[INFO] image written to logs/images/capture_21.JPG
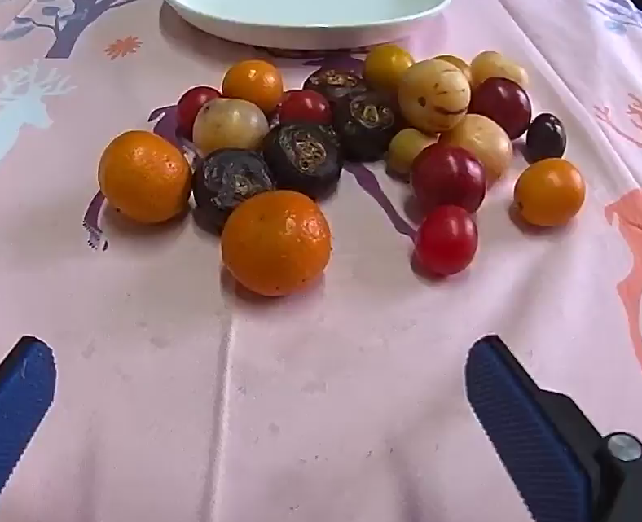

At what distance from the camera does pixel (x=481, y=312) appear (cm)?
About 21.8 centimeters
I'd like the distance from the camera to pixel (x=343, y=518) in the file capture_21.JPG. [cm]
About 15.9 centimeters
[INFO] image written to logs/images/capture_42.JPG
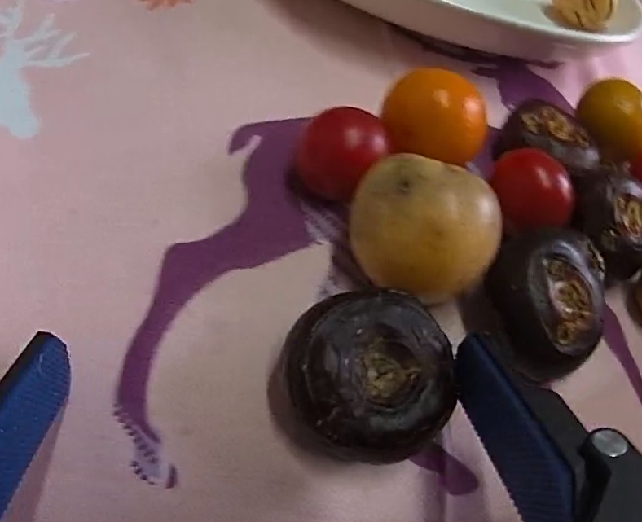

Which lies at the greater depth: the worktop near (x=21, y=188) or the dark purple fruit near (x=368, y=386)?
The worktop
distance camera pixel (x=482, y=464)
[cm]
About 12.2 centimeters
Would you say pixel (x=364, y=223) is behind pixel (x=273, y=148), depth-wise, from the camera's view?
No
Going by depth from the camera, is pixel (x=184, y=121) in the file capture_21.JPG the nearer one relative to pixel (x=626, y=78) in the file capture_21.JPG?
Yes
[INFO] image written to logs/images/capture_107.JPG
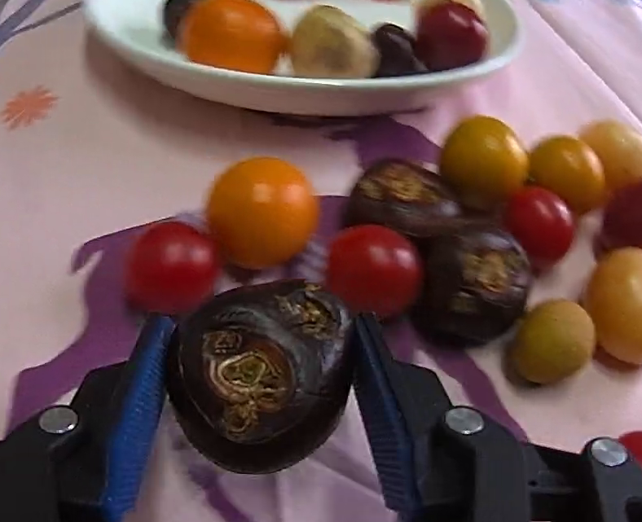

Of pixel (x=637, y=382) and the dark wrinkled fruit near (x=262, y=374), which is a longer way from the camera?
Pixel (x=637, y=382)
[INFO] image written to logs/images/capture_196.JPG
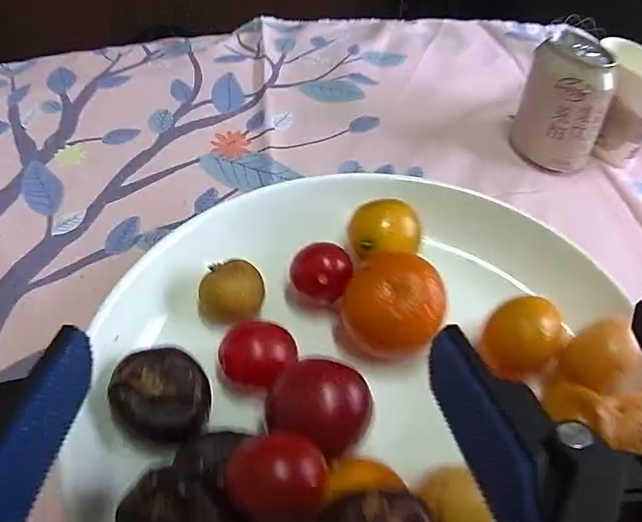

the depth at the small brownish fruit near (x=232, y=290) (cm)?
About 21.2 centimeters
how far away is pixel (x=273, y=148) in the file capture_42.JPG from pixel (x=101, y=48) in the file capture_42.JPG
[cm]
About 9.2 centimeters
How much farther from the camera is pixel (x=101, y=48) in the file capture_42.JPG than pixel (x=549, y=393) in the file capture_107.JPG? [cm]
2.9 centimeters
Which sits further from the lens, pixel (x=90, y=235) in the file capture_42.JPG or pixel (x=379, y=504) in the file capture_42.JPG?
Pixel (x=90, y=235) in the file capture_42.JPG
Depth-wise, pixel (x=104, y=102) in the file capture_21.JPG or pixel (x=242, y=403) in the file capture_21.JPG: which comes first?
Pixel (x=242, y=403) in the file capture_21.JPG
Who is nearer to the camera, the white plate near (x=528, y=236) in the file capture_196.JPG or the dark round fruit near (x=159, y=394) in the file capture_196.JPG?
The dark round fruit
